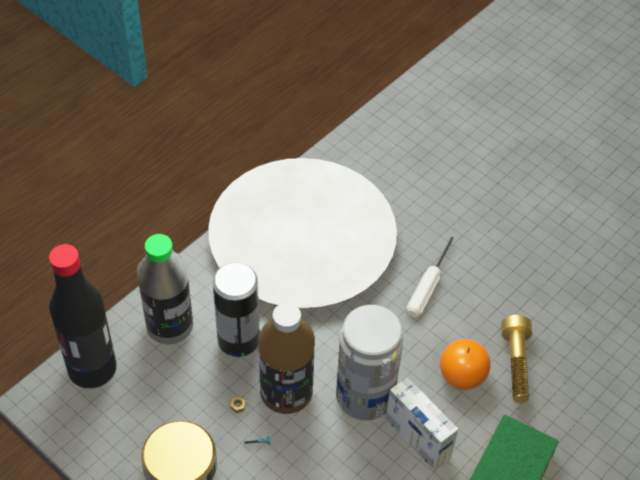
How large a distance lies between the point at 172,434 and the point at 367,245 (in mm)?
376

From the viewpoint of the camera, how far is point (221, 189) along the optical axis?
239.5 cm

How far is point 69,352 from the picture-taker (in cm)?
135.0

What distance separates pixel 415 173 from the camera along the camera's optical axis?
1.63 meters

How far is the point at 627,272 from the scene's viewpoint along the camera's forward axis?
1.54 metres

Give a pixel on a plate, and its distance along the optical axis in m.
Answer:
[304,231], 1.559 m

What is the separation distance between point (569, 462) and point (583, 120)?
0.55m

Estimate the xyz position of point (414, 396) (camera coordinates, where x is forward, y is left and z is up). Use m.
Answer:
(1.331, -0.108, -0.178)

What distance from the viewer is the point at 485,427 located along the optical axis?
4.572 feet

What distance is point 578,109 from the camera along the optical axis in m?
1.71

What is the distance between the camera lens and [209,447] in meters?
1.33

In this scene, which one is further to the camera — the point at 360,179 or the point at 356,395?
the point at 360,179

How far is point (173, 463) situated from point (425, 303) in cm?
38.3

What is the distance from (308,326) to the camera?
4.348 ft

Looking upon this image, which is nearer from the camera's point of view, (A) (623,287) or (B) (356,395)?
(B) (356,395)

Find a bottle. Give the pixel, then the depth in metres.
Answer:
(80, 322), 1.300 metres

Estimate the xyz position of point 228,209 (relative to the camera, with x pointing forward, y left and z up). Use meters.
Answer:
(1.560, 0.122, 0.041)

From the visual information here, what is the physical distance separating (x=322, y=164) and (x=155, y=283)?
352 mm

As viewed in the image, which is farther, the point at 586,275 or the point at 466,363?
the point at 586,275
